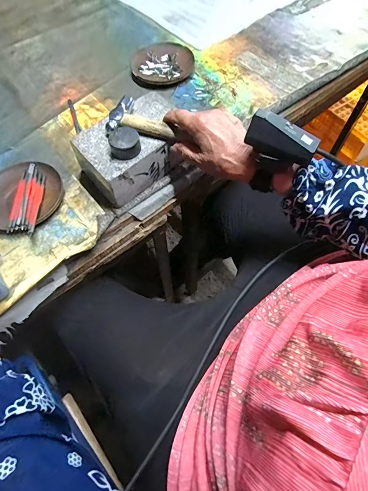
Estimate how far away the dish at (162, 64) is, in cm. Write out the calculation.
Edges: (130, 64), (194, 64)
Physical size ~ 11.9 cm
Size in pixels = 194 - 130 = 64 px
Focal length ~ 300 px
Depth = focal length * physical size / size in pixels = 300 * 11.9 / 64 = 55.8 cm
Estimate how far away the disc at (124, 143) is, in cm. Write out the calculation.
Edges: (124, 126), (124, 160)
Physical size ~ 4.3 cm
Size in pixels = 160 - 126 = 34 px
Depth = focal length * physical size / size in pixels = 300 * 4.3 / 34 = 37.9 cm
